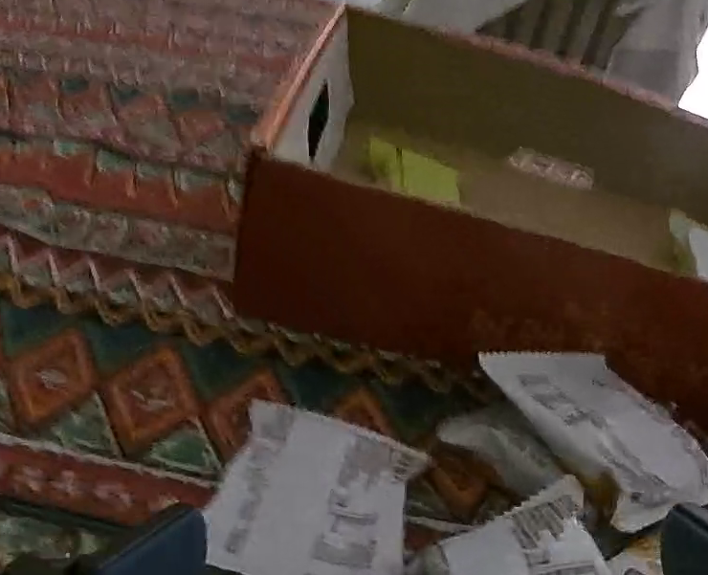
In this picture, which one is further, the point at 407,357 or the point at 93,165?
the point at 93,165

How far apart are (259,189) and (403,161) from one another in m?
0.146

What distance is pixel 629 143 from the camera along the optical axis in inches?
17.60

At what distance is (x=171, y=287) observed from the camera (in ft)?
0.930

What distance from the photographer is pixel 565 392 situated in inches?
8.99

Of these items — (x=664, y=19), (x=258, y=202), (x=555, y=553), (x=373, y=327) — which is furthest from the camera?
(x=664, y=19)

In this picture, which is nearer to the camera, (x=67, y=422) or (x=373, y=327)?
(x=67, y=422)

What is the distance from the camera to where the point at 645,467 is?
0.202 meters

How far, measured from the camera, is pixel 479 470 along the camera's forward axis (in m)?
0.243

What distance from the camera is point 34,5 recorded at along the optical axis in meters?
0.524

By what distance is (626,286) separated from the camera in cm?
24.7

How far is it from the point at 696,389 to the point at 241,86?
337 mm

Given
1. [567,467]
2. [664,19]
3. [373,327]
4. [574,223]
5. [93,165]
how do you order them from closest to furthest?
[567,467], [373,327], [93,165], [574,223], [664,19]

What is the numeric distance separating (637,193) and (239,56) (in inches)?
11.83

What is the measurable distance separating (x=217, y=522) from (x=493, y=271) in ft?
0.423

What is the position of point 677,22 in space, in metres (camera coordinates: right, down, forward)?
(0.562, -0.484, 1.123)

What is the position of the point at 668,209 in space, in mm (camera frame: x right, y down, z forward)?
(220, -58, 469)

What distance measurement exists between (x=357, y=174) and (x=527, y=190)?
0.114 meters

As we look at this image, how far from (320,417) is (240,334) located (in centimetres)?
5.9

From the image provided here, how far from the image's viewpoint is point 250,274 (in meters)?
0.266

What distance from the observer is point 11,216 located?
0.295m

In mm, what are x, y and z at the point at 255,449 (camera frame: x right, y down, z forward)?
(-30, 48, 209)

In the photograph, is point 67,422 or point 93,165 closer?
point 67,422
